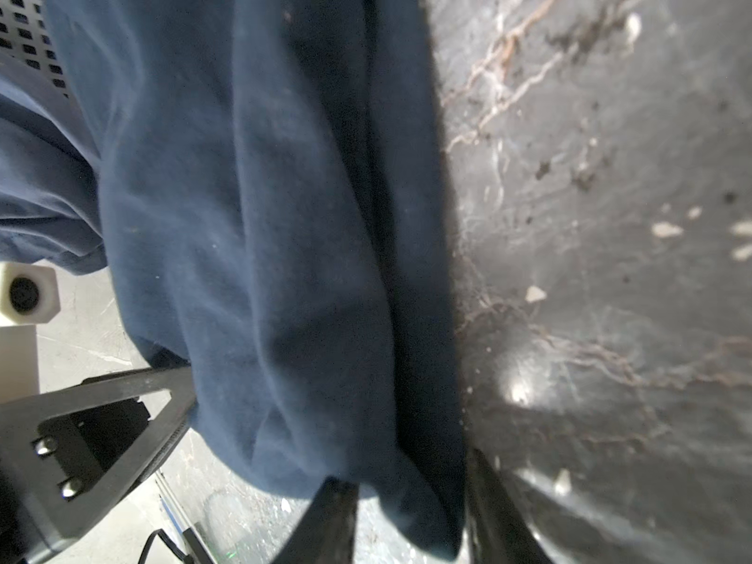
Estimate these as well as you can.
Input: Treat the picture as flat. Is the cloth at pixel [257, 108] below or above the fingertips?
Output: The cloth at pixel [257, 108] appears above the fingertips in the picture.
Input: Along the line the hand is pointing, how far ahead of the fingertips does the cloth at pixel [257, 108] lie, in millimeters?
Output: 22 mm in the pointing direction.
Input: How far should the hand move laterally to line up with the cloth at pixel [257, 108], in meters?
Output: 0.035 m left or so.
